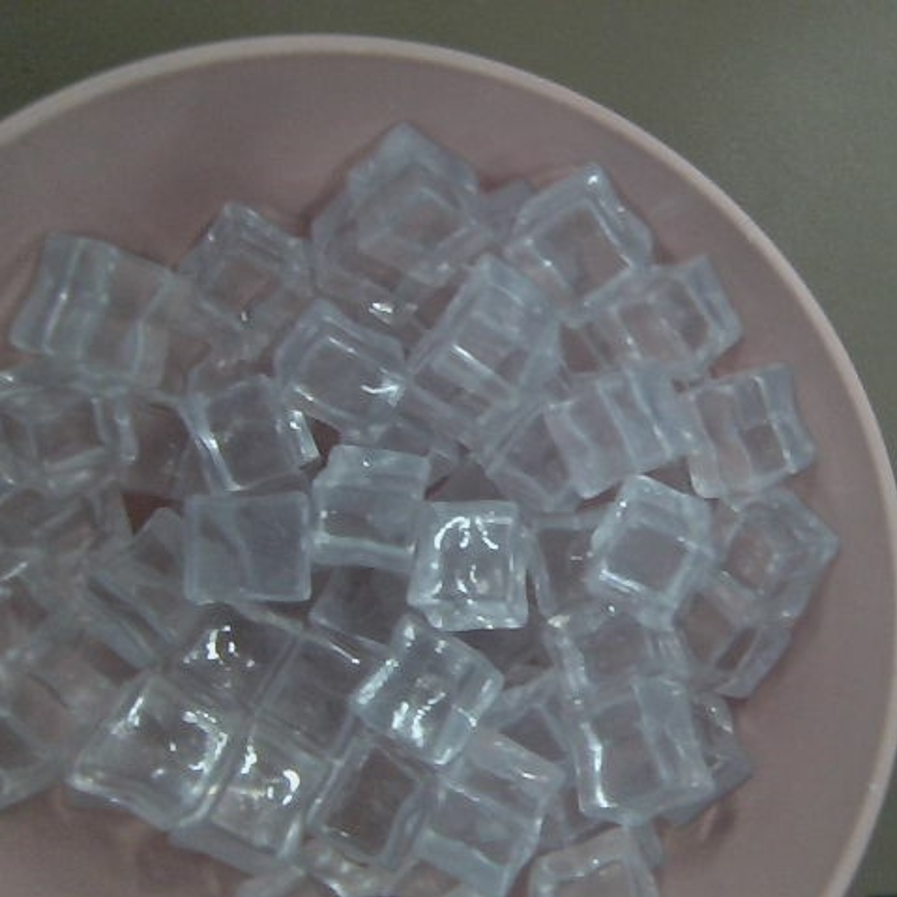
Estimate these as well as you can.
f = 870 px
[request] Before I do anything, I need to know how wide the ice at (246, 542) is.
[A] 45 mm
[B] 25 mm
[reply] B
